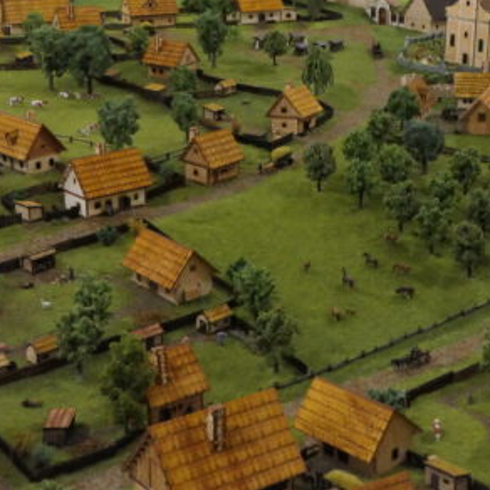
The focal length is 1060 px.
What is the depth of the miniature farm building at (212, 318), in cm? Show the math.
Edges: (195, 326), (233, 312)
Real size ~ 4.6 cm
Apparent size = sqrt((233 - 195)**2 + (326 - 312)**2) = 40 px
Depth = focal length * real size / apparent size = 1060 * 4.6 / 40 = 121.9 cm
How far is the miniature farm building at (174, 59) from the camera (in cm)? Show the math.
Edges: (142, 57), (198, 57)
Real size ~ 14.8 cm
Apparent size = 198 - 142 = 56 px
Depth = focal length * real size / apparent size = 1060 * 14.8 / 56 = 280.1 cm
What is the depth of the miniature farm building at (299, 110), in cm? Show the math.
Edges: (268, 111), (324, 111)
Real size ~ 13.4 cm
Apparent size = 324 - 268 = 56 px
Depth = focal length * real size / apparent size = 1060 * 13.4 / 56 = 253.6 cm
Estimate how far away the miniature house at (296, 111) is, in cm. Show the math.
Edges: (268, 112), (324, 111)
Real size ~ 13.5 cm
Apparent size = sqrt((324 - 268)**2 + (112 - 111)**2) = 56 px
Depth = focal length * real size / apparent size = 1060 * 13.5 / 56 = 255.5 cm
